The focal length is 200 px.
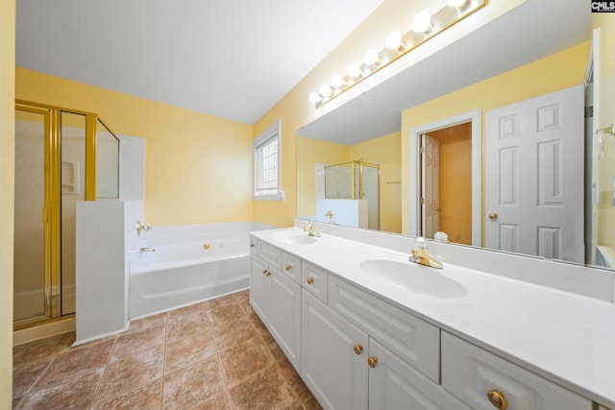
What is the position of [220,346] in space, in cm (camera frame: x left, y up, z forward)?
(64, -104, 145)

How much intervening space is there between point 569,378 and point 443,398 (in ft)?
0.96

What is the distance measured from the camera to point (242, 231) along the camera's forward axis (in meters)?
3.21

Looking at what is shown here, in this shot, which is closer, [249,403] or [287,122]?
[249,403]

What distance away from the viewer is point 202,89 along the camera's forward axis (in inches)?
89.0

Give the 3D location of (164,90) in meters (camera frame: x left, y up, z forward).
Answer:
(1.64, 1.32, 2.28)

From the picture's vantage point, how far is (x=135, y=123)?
242 centimetres

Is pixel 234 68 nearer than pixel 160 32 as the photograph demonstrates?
No

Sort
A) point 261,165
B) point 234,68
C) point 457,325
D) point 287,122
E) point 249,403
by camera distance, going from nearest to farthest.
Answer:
point 457,325, point 249,403, point 234,68, point 287,122, point 261,165

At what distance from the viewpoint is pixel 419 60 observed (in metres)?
1.10

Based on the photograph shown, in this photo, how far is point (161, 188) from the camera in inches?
102

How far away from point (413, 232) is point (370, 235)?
11.3 inches

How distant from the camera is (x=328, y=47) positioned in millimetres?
1680

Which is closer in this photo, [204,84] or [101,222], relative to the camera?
[101,222]

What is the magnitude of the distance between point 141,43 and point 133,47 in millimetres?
113

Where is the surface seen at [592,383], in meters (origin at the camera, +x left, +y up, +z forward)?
(-0.49, -0.30, 0.34)

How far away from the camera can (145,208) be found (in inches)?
98.9

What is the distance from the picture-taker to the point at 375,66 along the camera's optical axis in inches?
52.9

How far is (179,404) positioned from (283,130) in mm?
2454

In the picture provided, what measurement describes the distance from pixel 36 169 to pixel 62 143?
34 cm

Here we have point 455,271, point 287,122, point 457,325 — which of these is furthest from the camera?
point 287,122

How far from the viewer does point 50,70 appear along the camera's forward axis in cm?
193

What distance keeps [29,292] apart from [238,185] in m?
2.22
